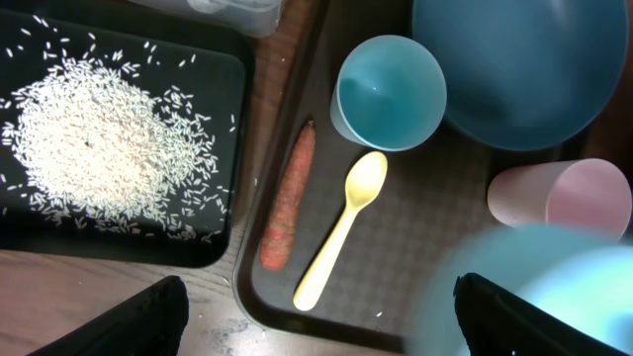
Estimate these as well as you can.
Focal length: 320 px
In its own frame, the gripper should go toward the black tray @ (124,25) by 15.8 centimetres to the left and 7.0 centimetres up.
With the gripper as reference, the thin orange-brown sausage @ (278,240) sits to the left.
In the pointing direction, the distance still to close between the jaws and the thin orange-brown sausage @ (278,240) is 14.7 centimetres.
Relative to the camera, the black tray @ (124,25) sits at a depth of 25.8 centimetres.
